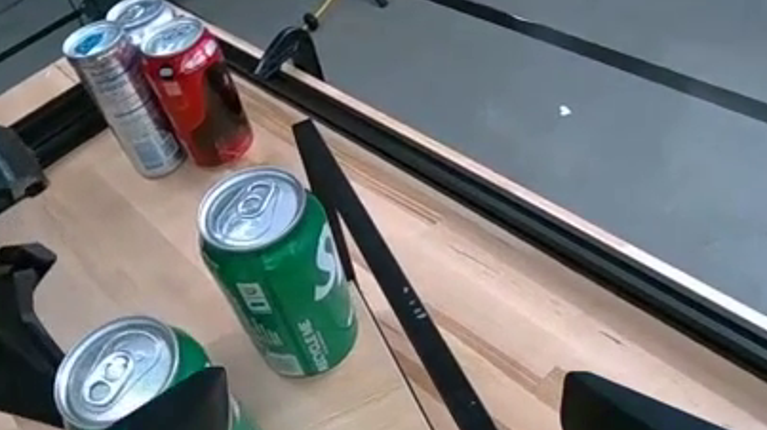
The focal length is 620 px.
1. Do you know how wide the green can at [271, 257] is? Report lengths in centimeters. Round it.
About 6 centimeters
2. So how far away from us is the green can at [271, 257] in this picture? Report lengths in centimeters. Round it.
About 29 centimeters
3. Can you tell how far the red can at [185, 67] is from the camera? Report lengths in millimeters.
About 500 millimeters
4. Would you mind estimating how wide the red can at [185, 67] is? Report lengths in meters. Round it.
About 0.06 meters
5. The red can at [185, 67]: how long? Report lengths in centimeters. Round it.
About 13 centimeters
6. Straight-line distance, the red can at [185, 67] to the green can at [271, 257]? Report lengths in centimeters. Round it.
About 28 centimeters
